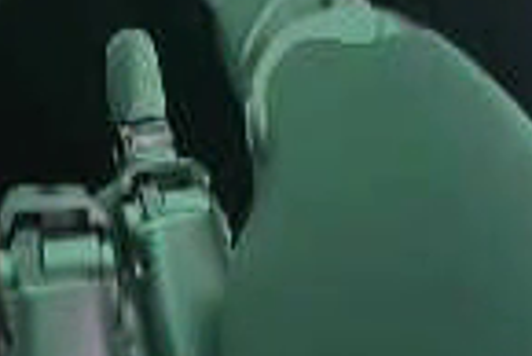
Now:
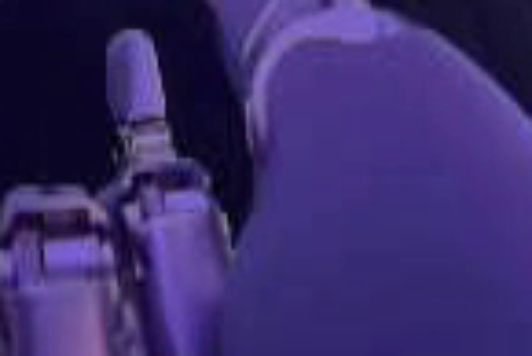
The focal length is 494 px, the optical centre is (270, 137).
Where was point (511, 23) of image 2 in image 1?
[510, 24]
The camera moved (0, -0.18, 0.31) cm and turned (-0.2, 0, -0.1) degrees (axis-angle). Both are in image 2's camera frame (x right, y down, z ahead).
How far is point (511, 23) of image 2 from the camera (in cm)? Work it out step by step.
Same point in image 1: (510, 24)
Lens distortion: too large to triangulate
Depth by eye ≈ 136.9 cm
